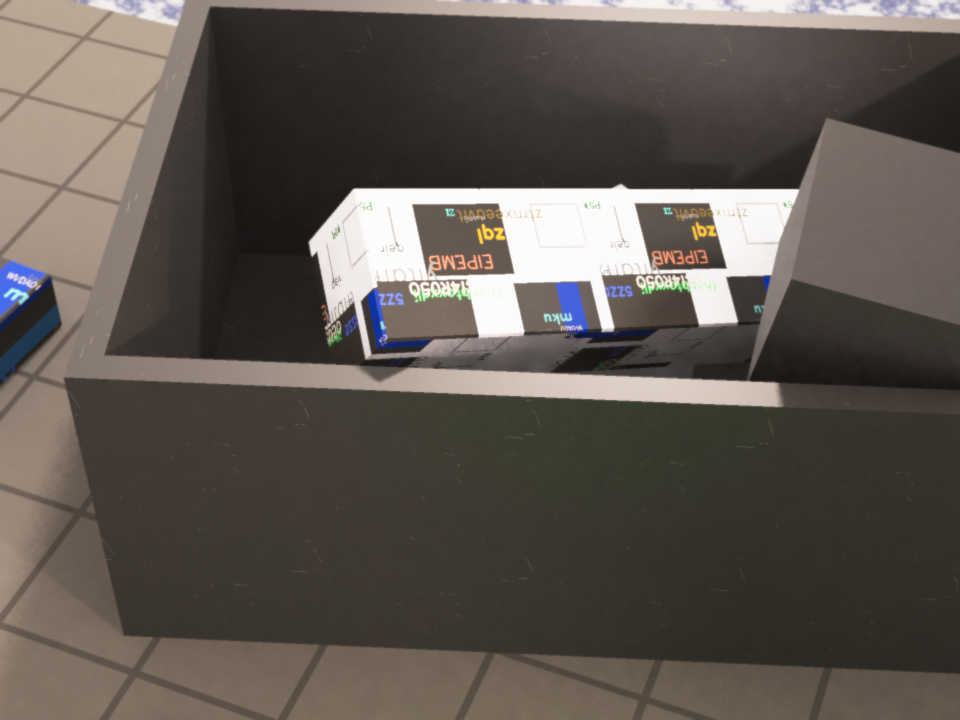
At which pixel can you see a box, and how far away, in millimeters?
(547,277), 489 millimeters

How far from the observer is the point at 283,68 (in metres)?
0.610

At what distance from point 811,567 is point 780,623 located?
29 mm

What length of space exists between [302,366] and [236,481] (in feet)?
0.153

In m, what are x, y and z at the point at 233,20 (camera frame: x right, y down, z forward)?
(-0.090, -0.123, 0.597)

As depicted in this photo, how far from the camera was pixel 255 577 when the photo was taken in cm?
51.5

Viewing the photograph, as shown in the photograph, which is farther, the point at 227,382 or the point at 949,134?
the point at 949,134

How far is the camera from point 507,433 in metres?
0.464

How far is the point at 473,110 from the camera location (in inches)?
24.38

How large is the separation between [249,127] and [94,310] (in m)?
0.172

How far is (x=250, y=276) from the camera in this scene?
0.664 m

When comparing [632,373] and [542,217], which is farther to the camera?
[632,373]

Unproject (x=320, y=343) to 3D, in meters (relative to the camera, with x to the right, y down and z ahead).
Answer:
(-0.062, -0.006, 0.637)

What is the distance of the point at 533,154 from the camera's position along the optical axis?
63.2 centimetres

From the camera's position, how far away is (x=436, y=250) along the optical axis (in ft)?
1.558

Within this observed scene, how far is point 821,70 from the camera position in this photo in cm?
60.0

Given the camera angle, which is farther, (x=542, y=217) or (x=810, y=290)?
(x=542, y=217)

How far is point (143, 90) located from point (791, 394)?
1.354ft
